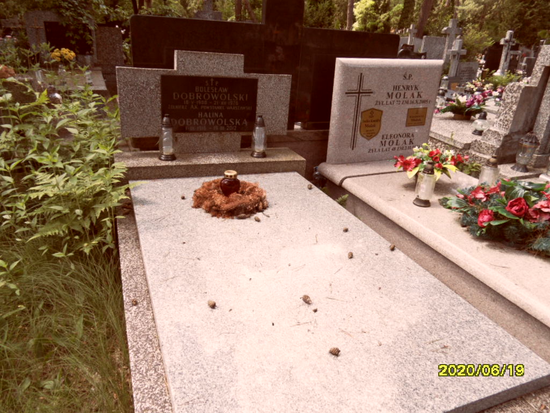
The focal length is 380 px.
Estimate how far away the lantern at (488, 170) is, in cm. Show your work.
Opposite edges: (493, 155), (488, 185)
Actual size ≈ 18.9 cm
Apparent size = √((493 - 488)² + (185 - 155)²) = 30 px
Distance = focal length · actual size / apparent size = 380 · 18.9 / 30 = 239.4 cm
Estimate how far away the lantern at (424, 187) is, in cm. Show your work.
Opposite edges: (430, 161), (421, 207)
Actual size ≈ 24.1 cm
Apparent size = √((430 - 421)² + (207 - 161)²) = 47 px
Distance = focal length · actual size / apparent size = 380 · 24.1 / 47 = 194.9 cm
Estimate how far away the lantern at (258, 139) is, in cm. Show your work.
Opposite edges: (258, 115), (258, 158)
Actual size ≈ 25.9 cm
Apparent size = 158 - 115 = 43 px
Distance = focal length · actual size / apparent size = 380 · 25.9 / 43 = 228.9 cm
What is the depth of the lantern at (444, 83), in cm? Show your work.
Opposite edges: (445, 75), (443, 90)
Actual size ≈ 29.9 cm
Apparent size = √((445 - 443)² + (90 - 75)²) = 15 px
Distance = focal length · actual size / apparent size = 380 · 29.9 / 15 = 757.5 cm
